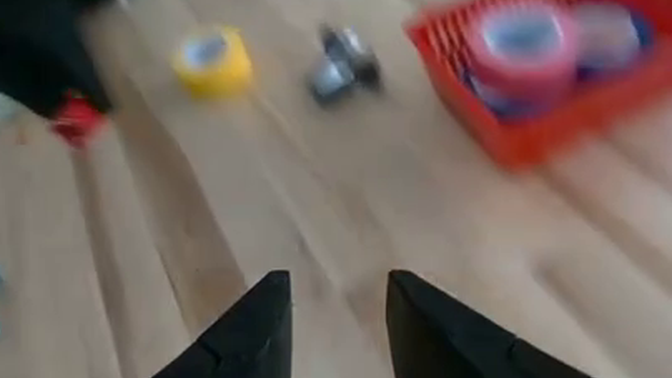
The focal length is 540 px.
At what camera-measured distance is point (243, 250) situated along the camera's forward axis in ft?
1.101

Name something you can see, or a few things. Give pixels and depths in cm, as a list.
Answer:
- yellow tape roll [210, 60]: 42.9 cm

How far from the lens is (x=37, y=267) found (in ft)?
1.192

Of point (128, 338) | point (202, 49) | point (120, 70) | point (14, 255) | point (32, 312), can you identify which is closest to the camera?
point (128, 338)

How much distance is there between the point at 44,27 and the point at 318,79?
0.657ft

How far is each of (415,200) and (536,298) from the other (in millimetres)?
89

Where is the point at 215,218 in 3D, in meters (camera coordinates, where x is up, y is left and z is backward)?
(-0.020, 0.081, -0.357)

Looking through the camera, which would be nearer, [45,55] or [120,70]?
[45,55]

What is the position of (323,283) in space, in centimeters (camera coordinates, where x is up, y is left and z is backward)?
(-5.4, 0.8, -31.0)

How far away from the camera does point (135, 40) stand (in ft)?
1.710

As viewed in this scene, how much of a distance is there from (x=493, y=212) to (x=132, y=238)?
23.4 cm

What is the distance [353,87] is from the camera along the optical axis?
1.317 ft

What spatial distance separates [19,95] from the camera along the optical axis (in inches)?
10.15

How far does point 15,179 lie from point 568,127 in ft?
1.351

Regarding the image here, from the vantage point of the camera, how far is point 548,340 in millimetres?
266

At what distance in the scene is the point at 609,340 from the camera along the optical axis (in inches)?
10.26

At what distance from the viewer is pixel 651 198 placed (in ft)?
0.992

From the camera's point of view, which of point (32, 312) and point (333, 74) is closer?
point (32, 312)
